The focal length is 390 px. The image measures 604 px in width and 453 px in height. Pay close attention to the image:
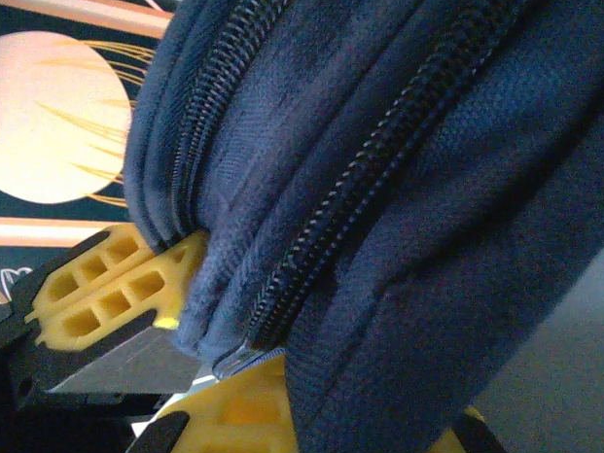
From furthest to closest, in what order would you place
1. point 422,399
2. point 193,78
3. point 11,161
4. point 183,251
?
point 11,161
point 183,251
point 193,78
point 422,399

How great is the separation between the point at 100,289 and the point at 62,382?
0.103ft

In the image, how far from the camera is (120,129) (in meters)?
0.621

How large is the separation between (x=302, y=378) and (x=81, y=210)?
646 mm

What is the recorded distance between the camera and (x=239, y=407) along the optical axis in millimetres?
70

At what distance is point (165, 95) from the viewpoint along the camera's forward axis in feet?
0.271

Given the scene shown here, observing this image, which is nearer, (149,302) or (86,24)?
(149,302)

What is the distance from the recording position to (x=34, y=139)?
580 millimetres

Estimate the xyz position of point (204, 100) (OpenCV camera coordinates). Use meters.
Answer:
(-0.021, -0.027, 0.083)

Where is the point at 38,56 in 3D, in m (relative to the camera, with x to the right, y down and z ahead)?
(-0.393, -0.253, 0.573)

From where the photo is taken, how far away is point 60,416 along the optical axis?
0.408 feet

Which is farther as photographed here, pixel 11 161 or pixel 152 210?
pixel 11 161

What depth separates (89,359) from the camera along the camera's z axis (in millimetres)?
115

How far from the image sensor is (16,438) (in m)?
0.114

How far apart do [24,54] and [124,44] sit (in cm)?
13.8

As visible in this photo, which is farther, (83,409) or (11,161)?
(11,161)

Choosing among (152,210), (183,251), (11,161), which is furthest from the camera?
(11,161)

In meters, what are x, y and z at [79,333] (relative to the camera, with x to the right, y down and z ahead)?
(-0.073, 0.035, 0.126)

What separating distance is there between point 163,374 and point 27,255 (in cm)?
58.5

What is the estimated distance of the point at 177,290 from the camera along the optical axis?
127mm

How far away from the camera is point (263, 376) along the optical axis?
7.5 centimetres

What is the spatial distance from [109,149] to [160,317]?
22.96 inches

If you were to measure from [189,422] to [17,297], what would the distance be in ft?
0.376
